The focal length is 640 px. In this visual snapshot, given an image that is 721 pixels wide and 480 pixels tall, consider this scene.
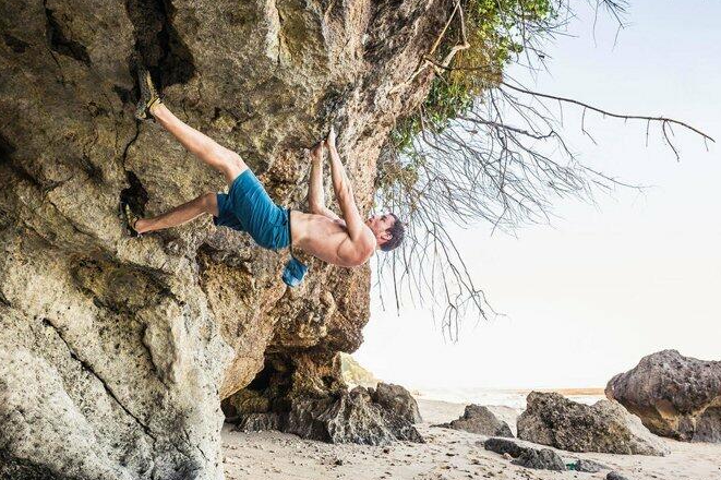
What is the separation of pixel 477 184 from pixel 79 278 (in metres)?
5.02

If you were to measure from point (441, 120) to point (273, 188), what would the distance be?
10.6 feet

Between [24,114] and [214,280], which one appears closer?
[24,114]

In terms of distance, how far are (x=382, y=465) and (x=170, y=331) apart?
3.24 m

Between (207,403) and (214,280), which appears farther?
(214,280)

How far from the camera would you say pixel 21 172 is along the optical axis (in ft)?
12.8

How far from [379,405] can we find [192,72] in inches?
246

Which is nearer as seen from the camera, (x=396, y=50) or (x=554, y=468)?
(x=396, y=50)

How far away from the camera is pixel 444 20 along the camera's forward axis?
20.0 ft

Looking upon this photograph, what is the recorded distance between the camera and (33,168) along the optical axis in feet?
12.7

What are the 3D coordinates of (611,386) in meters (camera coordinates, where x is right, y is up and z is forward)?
(5.32, -3.11, 13.31)

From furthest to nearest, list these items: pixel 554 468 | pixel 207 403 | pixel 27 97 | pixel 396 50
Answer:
pixel 554 468 > pixel 396 50 > pixel 207 403 > pixel 27 97

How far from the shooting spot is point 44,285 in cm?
401

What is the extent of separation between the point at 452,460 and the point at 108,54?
556 cm

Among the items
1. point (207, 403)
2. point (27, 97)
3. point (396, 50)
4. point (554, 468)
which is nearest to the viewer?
point (27, 97)

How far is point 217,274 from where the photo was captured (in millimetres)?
5774

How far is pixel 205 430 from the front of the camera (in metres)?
4.38

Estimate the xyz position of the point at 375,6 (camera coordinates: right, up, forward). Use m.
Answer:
(0.12, 1.75, 4.80)

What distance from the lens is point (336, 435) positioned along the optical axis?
25.5 feet

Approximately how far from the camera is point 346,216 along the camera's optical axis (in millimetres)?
4121

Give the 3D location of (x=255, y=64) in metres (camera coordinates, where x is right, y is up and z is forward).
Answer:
(-0.61, 1.02, 3.76)

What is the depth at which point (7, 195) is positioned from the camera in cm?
389

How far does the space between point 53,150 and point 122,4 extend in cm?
99
